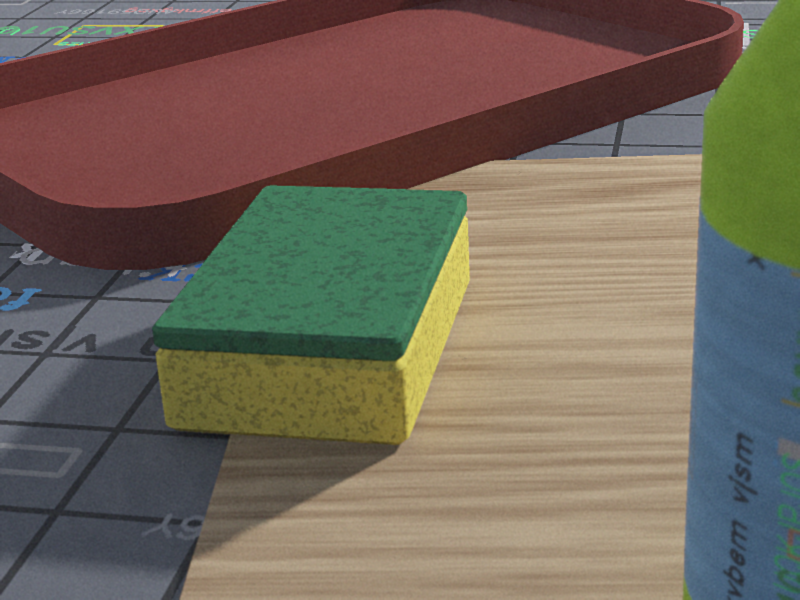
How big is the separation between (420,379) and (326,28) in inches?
14.40

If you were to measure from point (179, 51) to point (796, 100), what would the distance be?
0.460 m

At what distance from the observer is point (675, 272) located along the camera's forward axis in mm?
403

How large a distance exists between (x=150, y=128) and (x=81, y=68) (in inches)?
2.80

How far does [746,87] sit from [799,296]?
3.2 cm

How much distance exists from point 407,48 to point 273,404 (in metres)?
0.334

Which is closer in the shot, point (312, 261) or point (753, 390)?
point (753, 390)

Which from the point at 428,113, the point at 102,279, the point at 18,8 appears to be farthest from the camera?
the point at 18,8

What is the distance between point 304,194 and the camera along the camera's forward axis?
39.5 centimetres

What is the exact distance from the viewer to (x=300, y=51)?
2.074 ft

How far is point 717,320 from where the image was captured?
21.7 centimetres

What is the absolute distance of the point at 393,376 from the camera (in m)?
0.315

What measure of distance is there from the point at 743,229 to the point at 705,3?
422 millimetres

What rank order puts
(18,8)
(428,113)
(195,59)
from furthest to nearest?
(18,8) → (195,59) → (428,113)

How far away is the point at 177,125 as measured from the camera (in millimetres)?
545

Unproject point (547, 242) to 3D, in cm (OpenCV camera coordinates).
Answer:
(4.5, -1.8, 42.7)

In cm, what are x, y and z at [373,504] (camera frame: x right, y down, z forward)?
(-0.6, 4.5, 30.4)

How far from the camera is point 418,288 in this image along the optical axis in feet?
1.098

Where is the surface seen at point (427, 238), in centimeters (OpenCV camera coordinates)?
(0.7, -1.6, 36.2)

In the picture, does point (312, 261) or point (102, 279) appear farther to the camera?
point (102, 279)

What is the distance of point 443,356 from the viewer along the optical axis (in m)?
0.364

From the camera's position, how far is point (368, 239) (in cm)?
36.3

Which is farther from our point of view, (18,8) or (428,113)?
(18,8)
